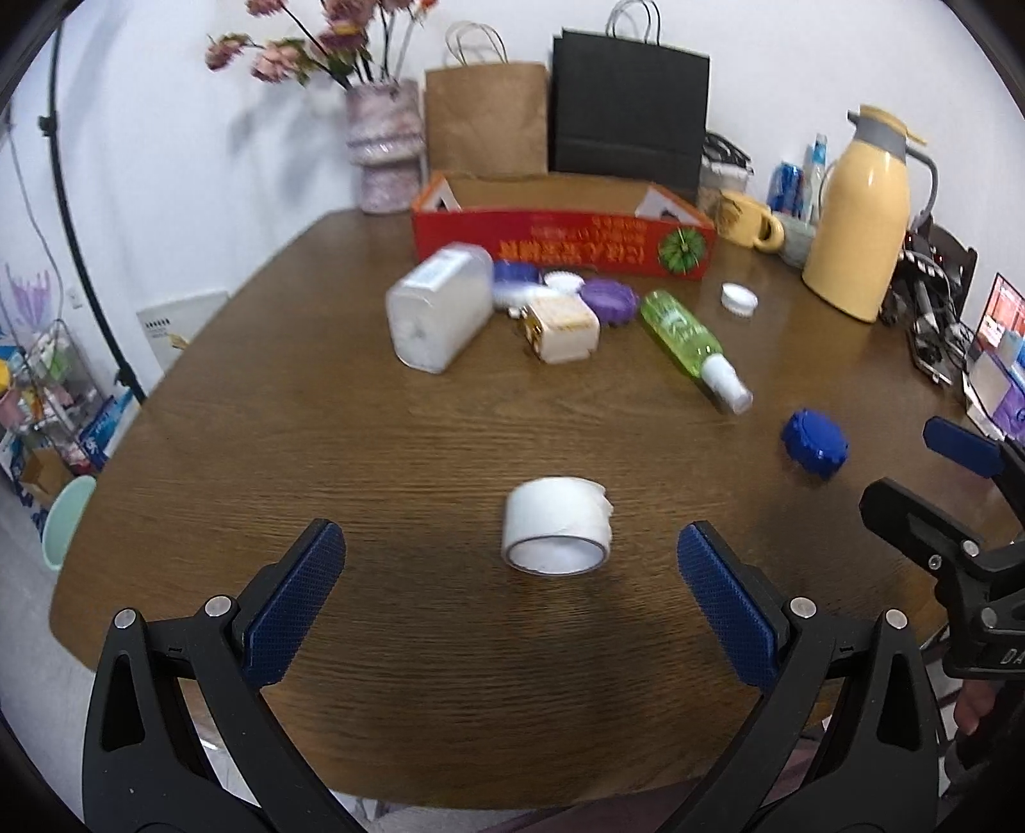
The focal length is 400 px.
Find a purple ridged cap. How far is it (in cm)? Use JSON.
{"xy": [614, 302], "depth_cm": 30.9}
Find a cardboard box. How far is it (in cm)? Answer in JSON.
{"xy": [564, 221], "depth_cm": 35.3}
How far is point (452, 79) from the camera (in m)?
0.480
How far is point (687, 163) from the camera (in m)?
0.516
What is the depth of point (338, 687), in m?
0.123
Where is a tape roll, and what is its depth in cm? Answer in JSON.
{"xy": [557, 530], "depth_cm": 13.9}
